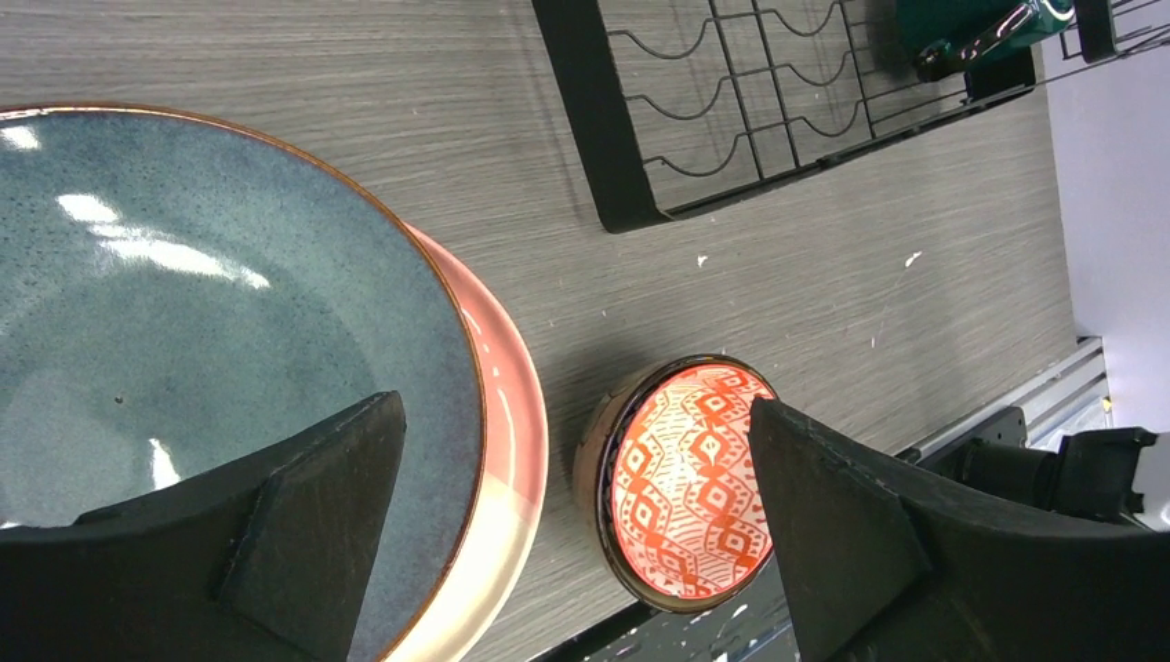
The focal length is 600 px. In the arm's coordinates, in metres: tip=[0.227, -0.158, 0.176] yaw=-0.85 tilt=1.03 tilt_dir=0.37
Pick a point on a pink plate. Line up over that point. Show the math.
Pink plate: pixel (461, 613)
Going straight down, the gripper lands at: (459, 394)
Offset right in the image ≈ 0.009 m
Offset up in the image ≈ -0.091 m
Image right, in the arm's axes = (cos(yaw), sin(yaw)) = (cos(-0.85), sin(-0.85)) = (0.660, -0.751)
Image up, in the arm's axes = (-sin(yaw), cos(yaw)) = (0.751, 0.660)
Move = offset right × image right + offset up × image up = 0.009 × (0.660, -0.751) + (-0.091) × (0.751, 0.660) = (-0.062, -0.067) m
Target = tip + move = (0.227, -0.158) + (-0.062, -0.067) = (0.165, -0.225) m
Length of the move = √((-0.062)² + (-0.067)²) = 0.091 m
Lined up before moving (within 0.02 m)? 0.091 ≥ 0.02, so no
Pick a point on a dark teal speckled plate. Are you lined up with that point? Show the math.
Dark teal speckled plate: pixel (225, 297)
Going straight down, the gripper lands at: (459, 394)
Offset right in the image ≈ -0.078 m
Offset up in the image ≈ 0.034 m
Image right, in the arm's axes = (cos(yaw), sin(yaw)) = (cos(-0.85), sin(-0.85)) = (0.660, -0.751)
Image up, in the arm's axes = (-sin(yaw), cos(yaw)) = (0.751, 0.660)
Move = offset right × image right + offset up × image up = -0.078 × (0.660, -0.751) + 0.034 × (0.751, 0.660) = (-0.026, 0.081) m
Target = tip + move = (0.227, -0.158) + (-0.026, 0.081) = (0.201, -0.077) m
Length of the move = √((-0.026)² + 0.081²) = 0.085 m
Lined up (within 0.02 m)? 0.085 ≥ 0.02, so no
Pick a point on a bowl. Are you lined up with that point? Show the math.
Bowl: pixel (664, 475)
Going straight down, the gripper lands at: (459, 394)
Offset right in the image ≈ 0.118 m
Offset up in the image ≈ -0.044 m
Image right, in the arm's axes = (cos(yaw), sin(yaw)) = (cos(-0.85), sin(-0.85)) = (0.660, -0.751)
Image up, in the arm's axes = (-sin(yaw), cos(yaw)) = (0.751, 0.660)
Move = offset right × image right + offset up × image up = 0.118 × (0.660, -0.751) + (-0.044) × (0.751, 0.660) = (0.045, -0.118) m
Target = tip + move = (0.227, -0.158) + (0.045, -0.118) = (0.272, -0.276) m
Length of the move = √(0.045² + (-0.118)²) = 0.126 m
Lined up (within 0.02 m)? 0.126 ≥ 0.02, so no
